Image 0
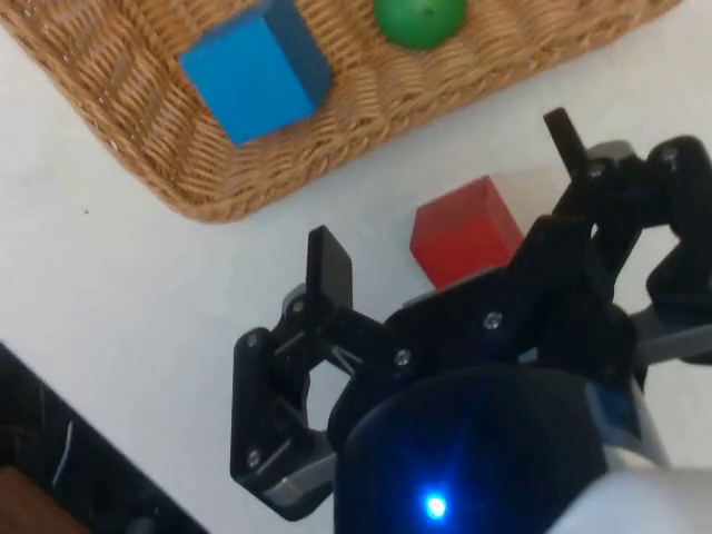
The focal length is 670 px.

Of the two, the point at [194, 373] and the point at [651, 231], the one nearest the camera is the point at [651, 231].
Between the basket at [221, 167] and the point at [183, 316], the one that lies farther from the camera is the point at [183, 316].
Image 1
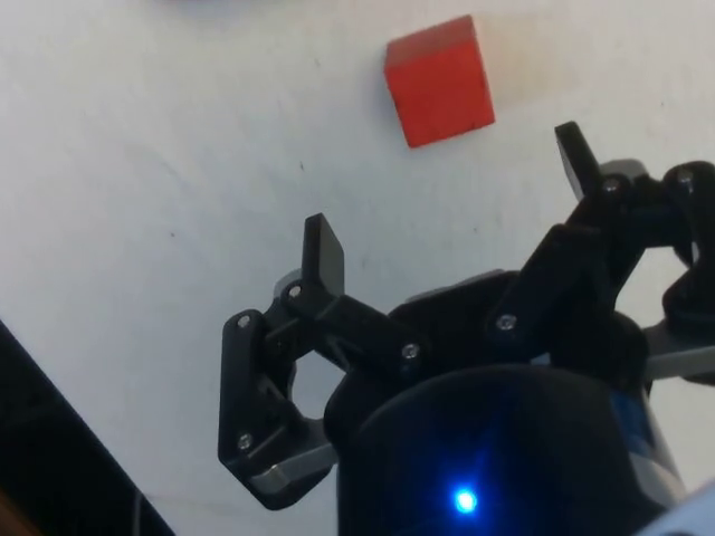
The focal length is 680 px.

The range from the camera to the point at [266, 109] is 42.8 cm.
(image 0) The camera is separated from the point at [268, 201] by 37.3 cm.
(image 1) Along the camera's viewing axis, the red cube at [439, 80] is 35.7 cm out.
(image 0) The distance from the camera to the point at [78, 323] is 53.3 cm.
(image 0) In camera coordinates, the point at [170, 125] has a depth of 38.4 cm.
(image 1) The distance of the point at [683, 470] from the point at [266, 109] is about 45.0 cm.
